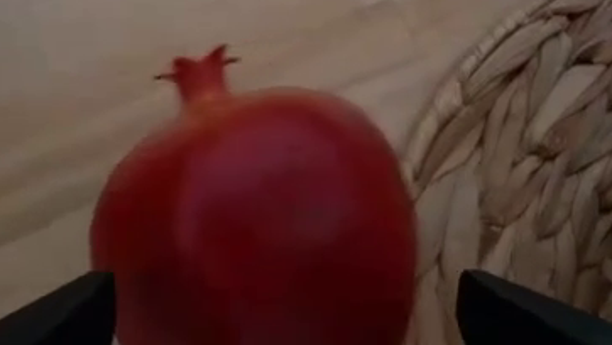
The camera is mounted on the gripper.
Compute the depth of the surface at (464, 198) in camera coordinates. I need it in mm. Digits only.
191

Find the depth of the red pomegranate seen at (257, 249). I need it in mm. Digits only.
100

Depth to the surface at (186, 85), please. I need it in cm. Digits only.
17.6

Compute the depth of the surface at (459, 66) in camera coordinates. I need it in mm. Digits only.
206

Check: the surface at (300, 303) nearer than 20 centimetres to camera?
yes

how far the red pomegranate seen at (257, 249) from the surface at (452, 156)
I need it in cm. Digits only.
11.2

